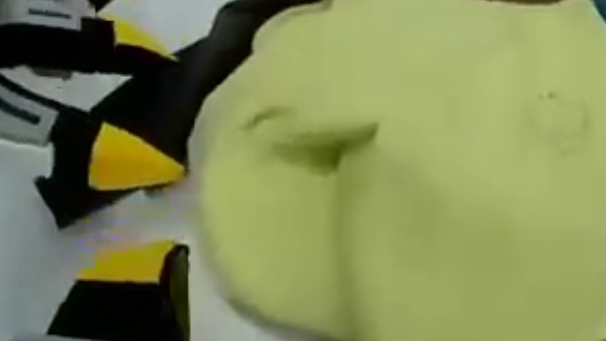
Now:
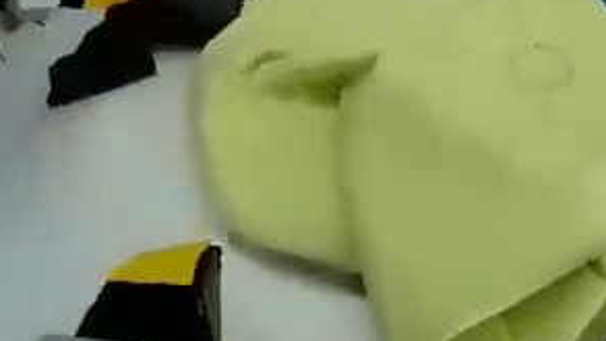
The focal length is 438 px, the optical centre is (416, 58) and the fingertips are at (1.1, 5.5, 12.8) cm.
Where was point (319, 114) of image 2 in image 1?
[320, 181]
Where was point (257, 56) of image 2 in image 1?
[258, 112]
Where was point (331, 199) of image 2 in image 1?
[334, 272]
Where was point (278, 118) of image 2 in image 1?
[279, 181]
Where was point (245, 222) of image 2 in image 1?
[247, 292]
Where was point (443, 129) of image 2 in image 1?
[453, 193]
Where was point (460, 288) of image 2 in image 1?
out of view
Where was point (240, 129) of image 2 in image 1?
[243, 191]
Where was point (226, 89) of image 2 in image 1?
[228, 146]
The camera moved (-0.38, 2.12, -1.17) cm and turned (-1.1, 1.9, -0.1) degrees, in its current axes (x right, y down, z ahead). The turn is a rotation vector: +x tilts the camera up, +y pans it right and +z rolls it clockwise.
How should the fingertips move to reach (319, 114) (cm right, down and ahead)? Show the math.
In image 1: (320, 181)
Lens distortion: small
Corrected for the turn = (320, 181) rotated by (1.1, -1.9, 0.1) degrees = (305, 173)
Parallax in y = 173 - 114 = 59 px
Pixels from centre = 173 - 58 = 115 px
Depth = (focal length * move down - pixels from centre * move ahead) / parallax = (438 * 2.12 - 115 * (-1.17)) / 59 = (928.56 - (-134.55)) / 59 = 1063.11 / 59 = 18.0 cm
Right of the camera: about -4.1 cm
Down from the camera: about 2.4 cm
Offset = (right, down, depth) - fingertips = (-4.1, 2.4, 18.0) - (1.1, 5.5, 12.8) = (-5.2, -3.1, 5.2) cm
Between the fingers? no
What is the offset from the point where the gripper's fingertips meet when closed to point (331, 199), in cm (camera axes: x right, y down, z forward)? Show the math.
In image 1: (334, 272)
Lens distortion: too large to triangulate
Depth by eye: about 14.2 cm
Right of the camera: about -2.9 cm
Down from the camera: about 4.8 cm
Offset = (right, down, depth) - fingertips = (-2.9, 4.8, 14.2) - (1.1, 5.5, 12.8) = (-4.0, -0.7, 1.4) cm
Between the fingers? maybe
